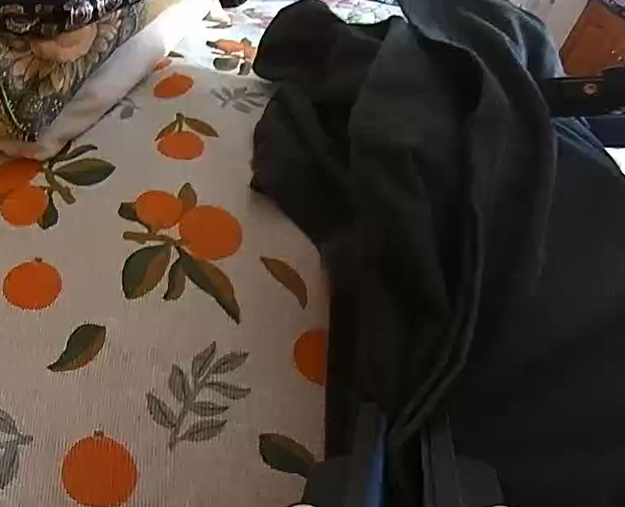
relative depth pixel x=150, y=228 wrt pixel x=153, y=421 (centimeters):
5
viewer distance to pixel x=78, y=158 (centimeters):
21
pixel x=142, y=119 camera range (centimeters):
23
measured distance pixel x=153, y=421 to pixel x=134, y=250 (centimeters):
7
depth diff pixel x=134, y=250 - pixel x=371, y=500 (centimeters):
10
